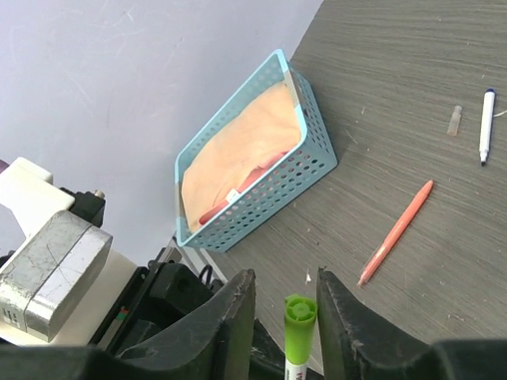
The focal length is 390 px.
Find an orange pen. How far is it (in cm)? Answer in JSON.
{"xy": [400, 225], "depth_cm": 43.8}
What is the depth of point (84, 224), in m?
0.155
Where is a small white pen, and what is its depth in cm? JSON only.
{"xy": [489, 98], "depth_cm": 40.7}
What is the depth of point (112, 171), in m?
0.712
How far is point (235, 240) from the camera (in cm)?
65.3
